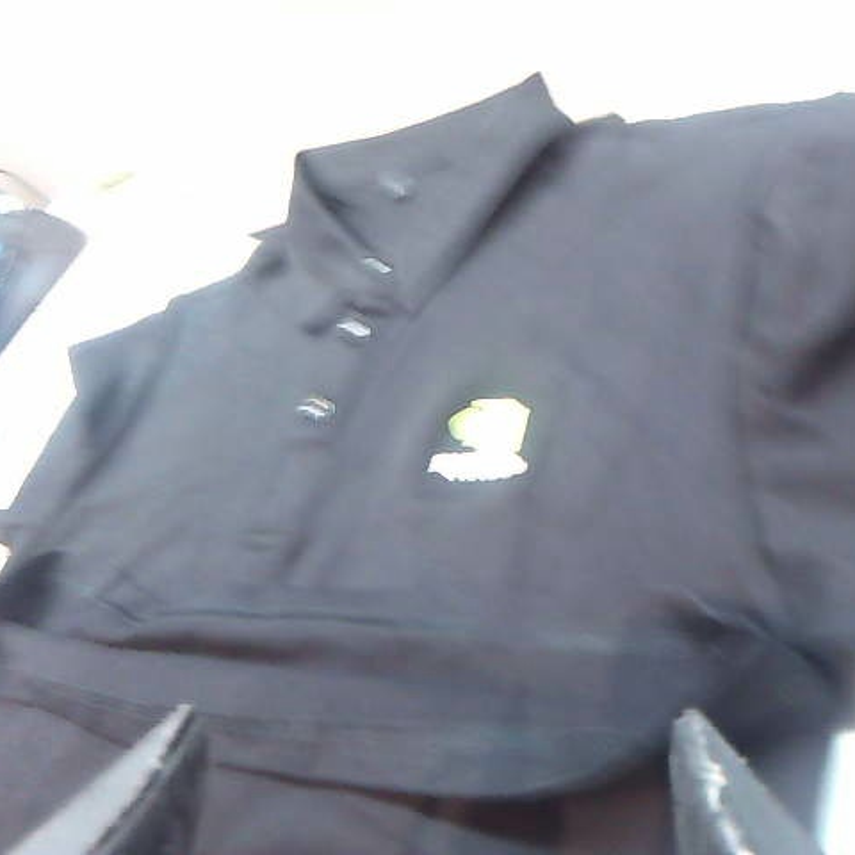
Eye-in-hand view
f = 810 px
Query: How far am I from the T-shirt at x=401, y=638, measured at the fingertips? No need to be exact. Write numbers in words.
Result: Nineteen centimetres
